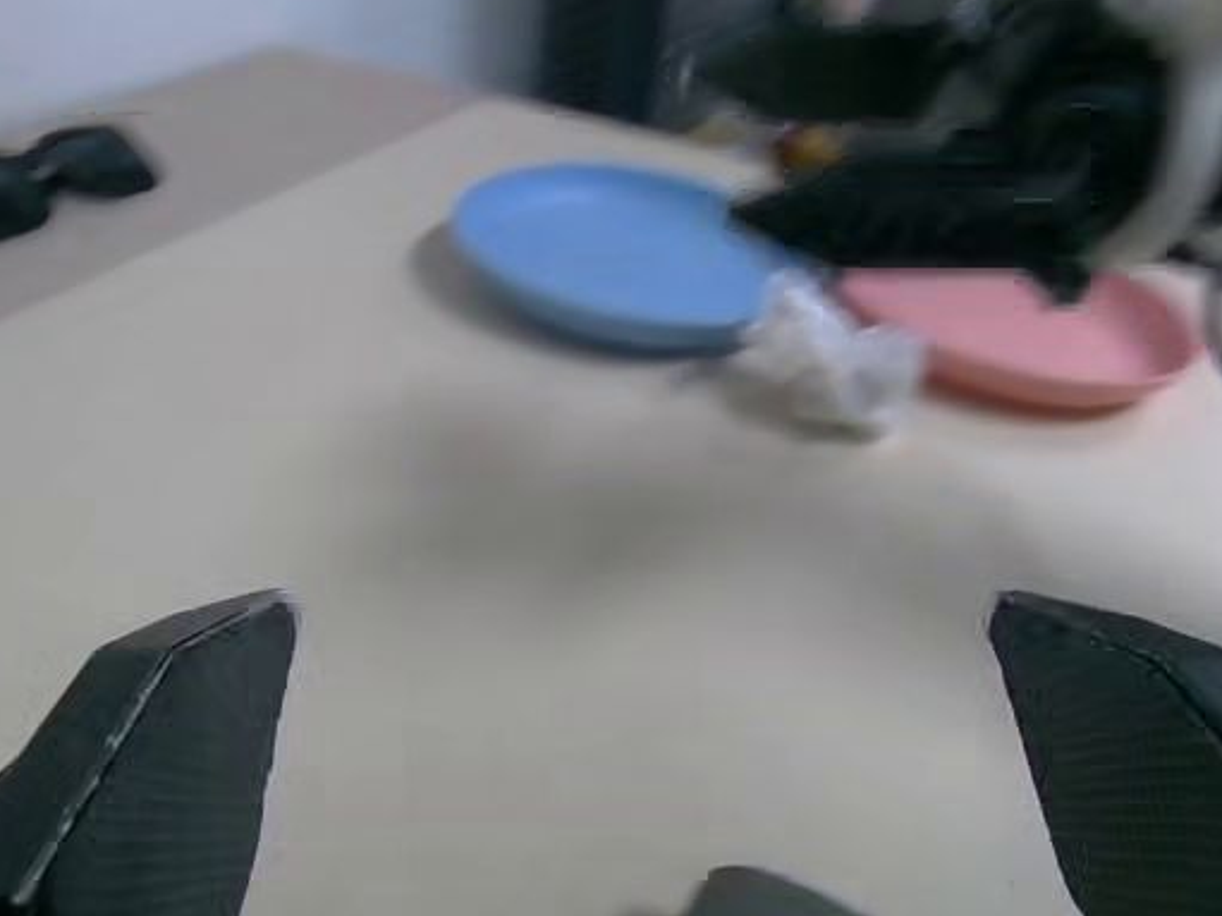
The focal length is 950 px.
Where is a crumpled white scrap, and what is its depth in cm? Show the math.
Location: (826, 364)
Edge pixels: (753, 319), (897, 405)
Size in the image = √((897 - 753)² + (405 - 319)²) = 168 px
Real size ≈ 7.3 cm
Depth = focal length × real size / size in the image = 950 × 7.3 / 168 = 41.3 cm
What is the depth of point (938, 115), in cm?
27.2
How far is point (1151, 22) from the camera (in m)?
0.220
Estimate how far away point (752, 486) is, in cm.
37.2
